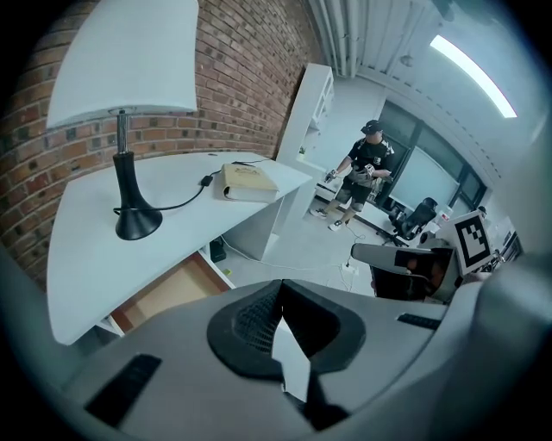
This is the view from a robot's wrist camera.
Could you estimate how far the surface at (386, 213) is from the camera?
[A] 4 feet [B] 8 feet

[B]

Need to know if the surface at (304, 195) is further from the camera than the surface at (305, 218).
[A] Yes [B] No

[B]

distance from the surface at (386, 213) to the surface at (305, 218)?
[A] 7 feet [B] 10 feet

[A]

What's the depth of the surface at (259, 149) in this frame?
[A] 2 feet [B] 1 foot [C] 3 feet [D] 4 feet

[D]

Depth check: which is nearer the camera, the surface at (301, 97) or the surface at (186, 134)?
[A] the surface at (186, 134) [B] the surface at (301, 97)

[A]

